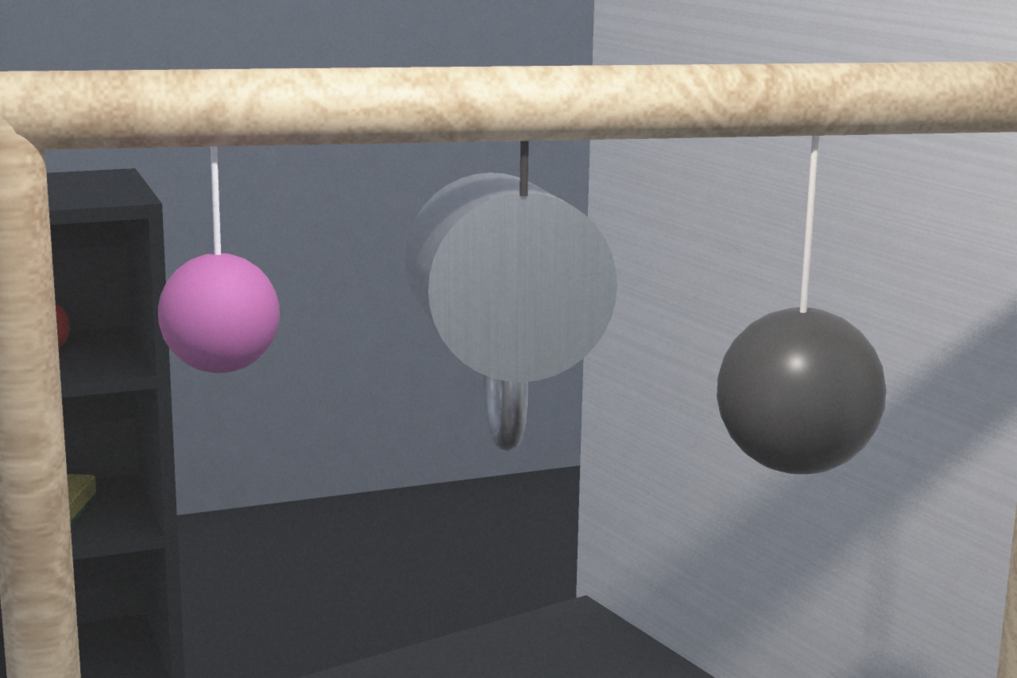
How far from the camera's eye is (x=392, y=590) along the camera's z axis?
10.000 feet

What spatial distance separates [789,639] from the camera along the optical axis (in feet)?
3.231

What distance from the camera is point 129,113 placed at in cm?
55.3

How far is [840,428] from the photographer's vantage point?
24.24 inches

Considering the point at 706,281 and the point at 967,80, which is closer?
the point at 967,80

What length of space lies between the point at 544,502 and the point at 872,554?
255.7 cm

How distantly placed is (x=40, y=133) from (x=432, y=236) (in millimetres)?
147

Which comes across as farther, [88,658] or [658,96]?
[88,658]

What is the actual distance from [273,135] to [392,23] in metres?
2.721

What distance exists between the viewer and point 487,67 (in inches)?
22.94

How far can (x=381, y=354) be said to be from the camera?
342.0 cm

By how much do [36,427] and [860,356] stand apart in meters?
0.302

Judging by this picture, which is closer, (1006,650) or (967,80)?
(967,80)

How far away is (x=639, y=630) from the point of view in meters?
1.111

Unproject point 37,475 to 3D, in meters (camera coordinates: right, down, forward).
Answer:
(-0.166, 0.048, 0.584)

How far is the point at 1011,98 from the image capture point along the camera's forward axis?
609 millimetres

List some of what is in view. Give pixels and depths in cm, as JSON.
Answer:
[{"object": "ball", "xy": [218, 313], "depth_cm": 57.0}]

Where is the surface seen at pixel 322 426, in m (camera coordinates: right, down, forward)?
(-0.384, 0.182, 3.420)
